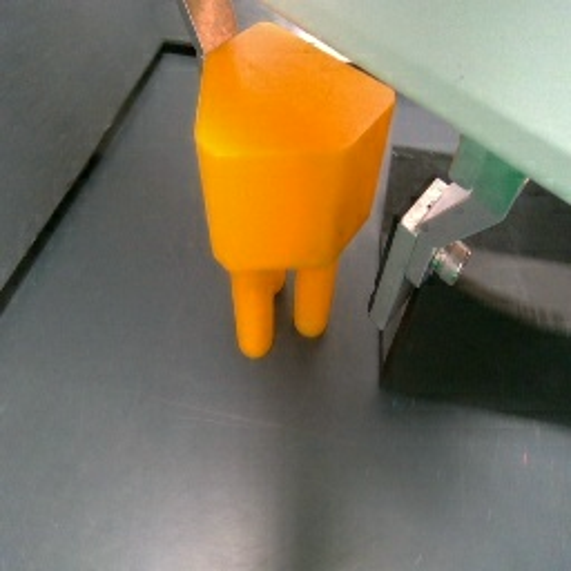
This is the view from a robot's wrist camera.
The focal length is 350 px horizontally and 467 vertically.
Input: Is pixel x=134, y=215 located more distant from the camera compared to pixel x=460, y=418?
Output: Yes
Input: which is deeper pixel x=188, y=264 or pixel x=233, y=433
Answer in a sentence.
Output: Pixel x=188, y=264 is further away.
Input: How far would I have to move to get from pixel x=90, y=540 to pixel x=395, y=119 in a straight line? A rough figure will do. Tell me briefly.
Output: Around 0.29 m.
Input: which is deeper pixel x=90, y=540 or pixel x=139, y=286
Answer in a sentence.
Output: Pixel x=139, y=286 is more distant.
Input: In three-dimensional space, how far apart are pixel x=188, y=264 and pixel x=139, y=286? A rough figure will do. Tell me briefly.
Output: roughly 0.03 m
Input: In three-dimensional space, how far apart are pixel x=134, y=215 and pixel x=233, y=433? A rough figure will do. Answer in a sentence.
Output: They're about 0.13 m apart.
